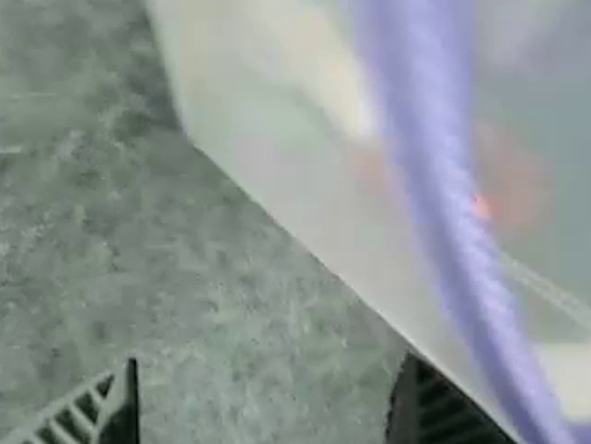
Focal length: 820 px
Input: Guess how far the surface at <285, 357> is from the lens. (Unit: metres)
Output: 0.282 m.
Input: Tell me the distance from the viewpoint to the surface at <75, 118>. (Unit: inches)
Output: 10.6 in.
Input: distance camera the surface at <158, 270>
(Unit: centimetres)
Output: 27.2 cm.
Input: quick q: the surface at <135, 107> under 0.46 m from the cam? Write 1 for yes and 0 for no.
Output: 1
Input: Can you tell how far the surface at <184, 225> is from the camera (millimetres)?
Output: 277 mm.
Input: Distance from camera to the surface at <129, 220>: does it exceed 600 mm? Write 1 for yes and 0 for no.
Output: 0
